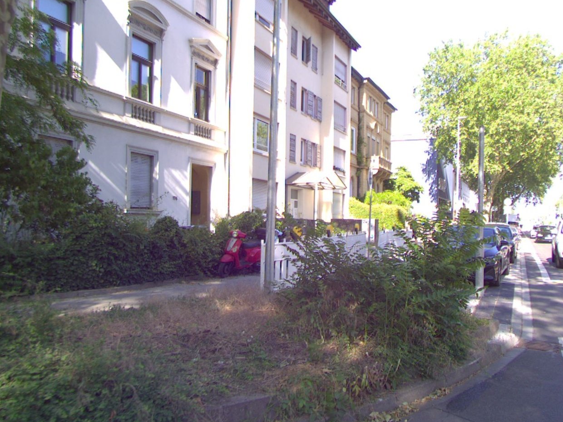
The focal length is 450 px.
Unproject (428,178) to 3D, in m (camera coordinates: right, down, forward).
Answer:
(19.79, -4.23, 60.50)

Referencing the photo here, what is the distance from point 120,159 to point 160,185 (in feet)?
6.23

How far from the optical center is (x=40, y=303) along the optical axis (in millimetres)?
7348

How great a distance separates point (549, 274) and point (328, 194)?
15.7 metres

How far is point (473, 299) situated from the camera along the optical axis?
8.79 metres

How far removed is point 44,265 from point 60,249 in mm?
408

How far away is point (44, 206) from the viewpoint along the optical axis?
10.0 metres

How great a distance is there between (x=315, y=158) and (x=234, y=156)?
8938 millimetres

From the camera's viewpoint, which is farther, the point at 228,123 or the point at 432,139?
the point at 432,139

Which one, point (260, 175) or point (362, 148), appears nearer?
point (260, 175)

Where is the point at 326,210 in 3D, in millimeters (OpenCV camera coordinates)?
(2741, -46, 27701)

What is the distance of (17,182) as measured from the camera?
29.4 feet

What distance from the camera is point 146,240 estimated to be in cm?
917

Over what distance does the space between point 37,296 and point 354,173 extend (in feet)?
94.0

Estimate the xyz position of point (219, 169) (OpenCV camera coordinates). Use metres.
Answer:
(-2.59, -1.66, 19.00)

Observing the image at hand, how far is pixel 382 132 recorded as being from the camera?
39166 millimetres

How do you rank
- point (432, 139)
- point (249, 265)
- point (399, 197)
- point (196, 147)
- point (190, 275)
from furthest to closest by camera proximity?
point (432, 139), point (399, 197), point (196, 147), point (249, 265), point (190, 275)

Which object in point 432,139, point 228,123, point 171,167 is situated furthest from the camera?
point 432,139

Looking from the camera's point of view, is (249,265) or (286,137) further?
(286,137)

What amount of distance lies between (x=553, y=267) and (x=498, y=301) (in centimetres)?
797

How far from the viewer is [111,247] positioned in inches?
339

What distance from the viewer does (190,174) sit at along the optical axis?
65.1ft

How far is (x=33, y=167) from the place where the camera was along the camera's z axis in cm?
836
